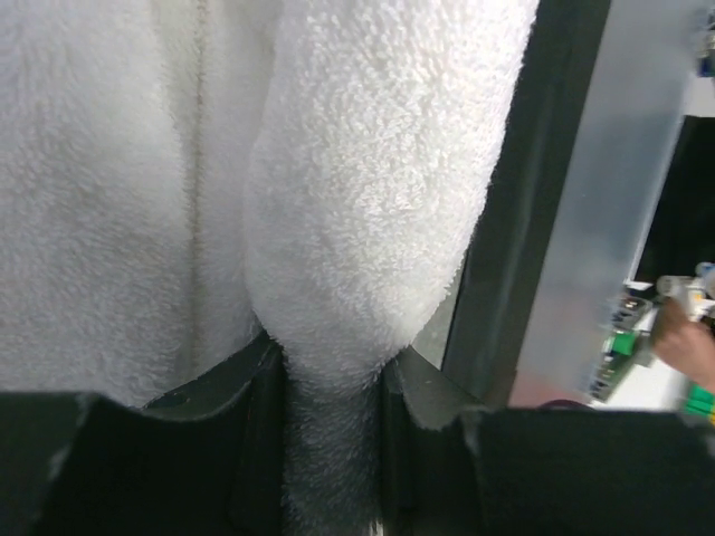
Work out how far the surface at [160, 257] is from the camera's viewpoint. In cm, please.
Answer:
11.3 centimeters.
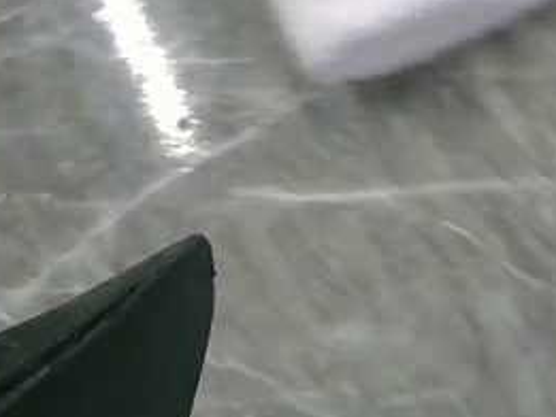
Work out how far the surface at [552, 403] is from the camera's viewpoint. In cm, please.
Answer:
30.0 centimeters.
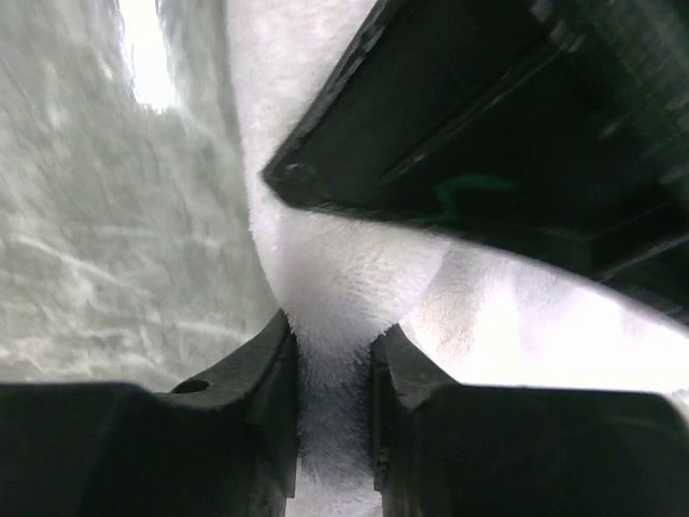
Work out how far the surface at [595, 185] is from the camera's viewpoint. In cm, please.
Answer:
7.9 centimeters.
